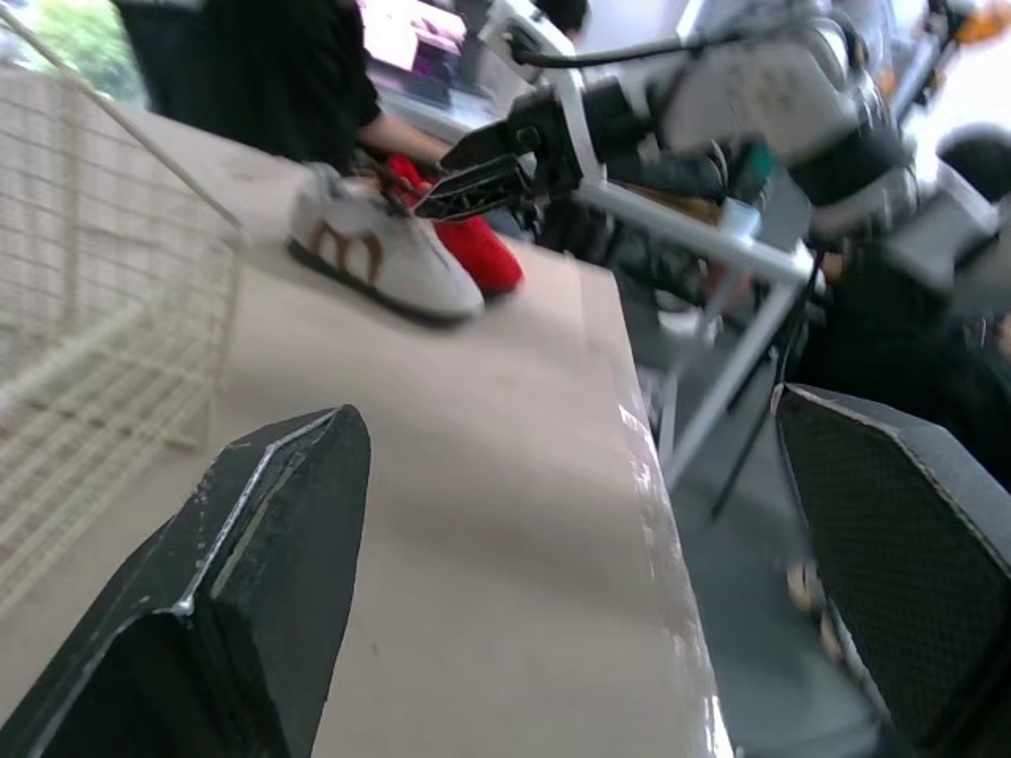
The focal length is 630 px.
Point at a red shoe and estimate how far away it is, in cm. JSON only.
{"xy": [485, 259], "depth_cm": 50.6}
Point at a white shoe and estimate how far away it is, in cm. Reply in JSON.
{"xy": [349, 237], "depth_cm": 43.9}
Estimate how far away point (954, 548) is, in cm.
6.3
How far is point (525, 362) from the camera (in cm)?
45.6
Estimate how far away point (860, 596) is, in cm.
7.8
